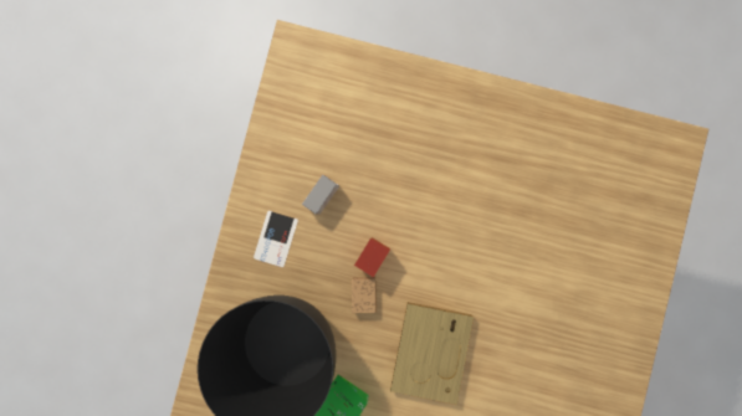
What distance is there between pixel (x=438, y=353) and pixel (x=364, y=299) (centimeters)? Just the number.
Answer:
15.1
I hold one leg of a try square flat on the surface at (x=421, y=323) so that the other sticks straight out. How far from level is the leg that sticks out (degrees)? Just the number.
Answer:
90
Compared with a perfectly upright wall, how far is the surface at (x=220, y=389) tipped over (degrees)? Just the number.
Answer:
5
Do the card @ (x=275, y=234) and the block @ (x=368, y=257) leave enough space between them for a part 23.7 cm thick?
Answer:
nope
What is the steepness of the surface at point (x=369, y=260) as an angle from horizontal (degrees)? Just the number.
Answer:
0
